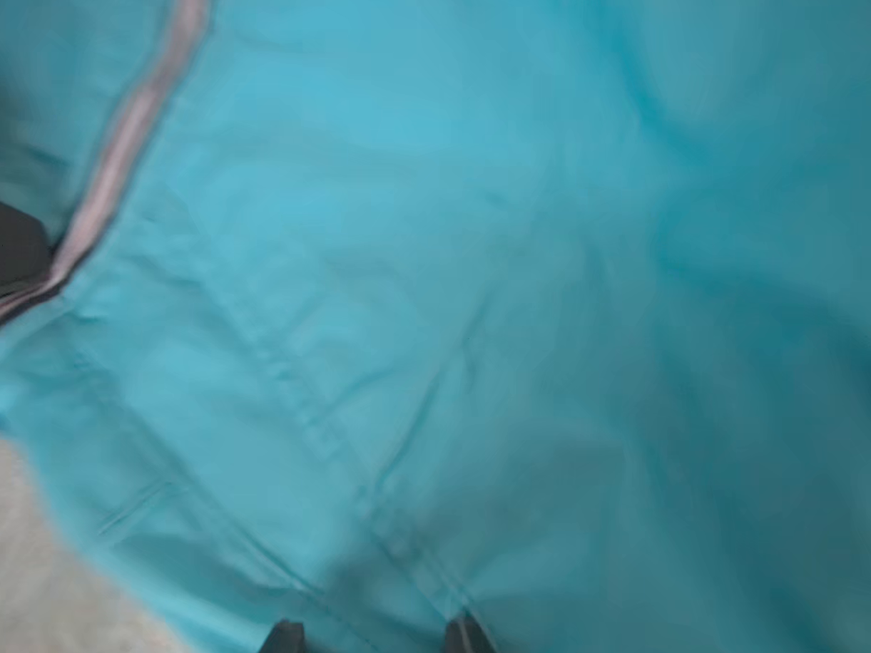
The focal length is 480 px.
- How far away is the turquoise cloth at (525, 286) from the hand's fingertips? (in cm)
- 7.4 cm
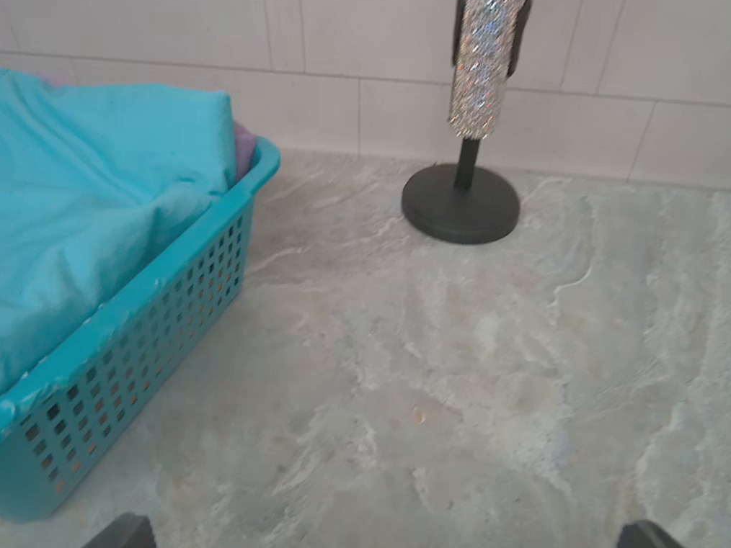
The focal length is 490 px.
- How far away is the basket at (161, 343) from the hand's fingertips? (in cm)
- 22.9 cm
